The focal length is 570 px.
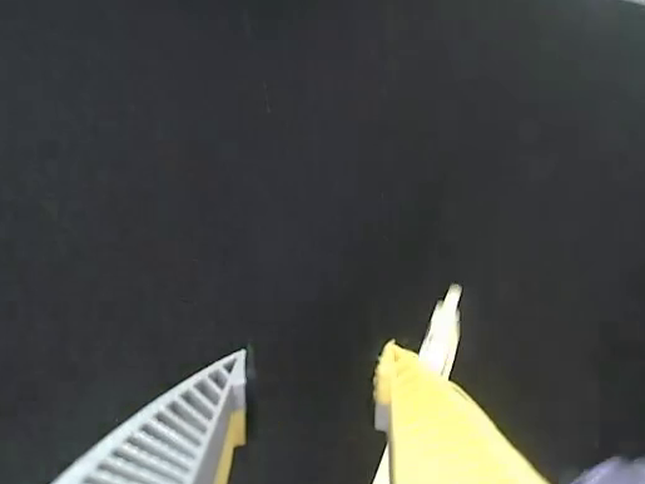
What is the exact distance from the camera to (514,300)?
0.826 feet

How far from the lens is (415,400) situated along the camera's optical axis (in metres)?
0.111

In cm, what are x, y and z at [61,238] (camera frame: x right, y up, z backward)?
(-9.4, 0.1, -20.1)

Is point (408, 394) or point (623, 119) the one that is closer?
point (408, 394)

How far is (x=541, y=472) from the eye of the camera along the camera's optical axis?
0.238 m

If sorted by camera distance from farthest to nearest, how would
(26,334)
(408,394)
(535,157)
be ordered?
(535,157) → (26,334) → (408,394)

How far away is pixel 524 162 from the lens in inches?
10.65

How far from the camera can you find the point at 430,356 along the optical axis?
0.230 meters

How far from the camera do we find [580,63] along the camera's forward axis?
296 millimetres

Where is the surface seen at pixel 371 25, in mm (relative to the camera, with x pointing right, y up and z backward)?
(23, 101, -263)

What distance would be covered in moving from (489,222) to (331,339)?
3.57 inches

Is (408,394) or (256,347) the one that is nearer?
(408,394)

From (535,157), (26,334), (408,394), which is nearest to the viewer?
(408,394)

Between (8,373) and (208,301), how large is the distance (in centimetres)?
7.0

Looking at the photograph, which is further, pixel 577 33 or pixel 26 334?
pixel 577 33

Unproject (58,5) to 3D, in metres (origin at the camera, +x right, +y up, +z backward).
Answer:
(-0.107, 0.095, -0.220)

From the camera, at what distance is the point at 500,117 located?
0.273 metres

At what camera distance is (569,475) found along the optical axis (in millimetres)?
241

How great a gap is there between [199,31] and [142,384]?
5.70 inches

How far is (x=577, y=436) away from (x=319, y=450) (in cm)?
11.1

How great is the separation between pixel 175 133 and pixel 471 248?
5.29 inches

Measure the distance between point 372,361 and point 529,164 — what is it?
12.1 cm

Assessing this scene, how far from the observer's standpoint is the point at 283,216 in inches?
9.01
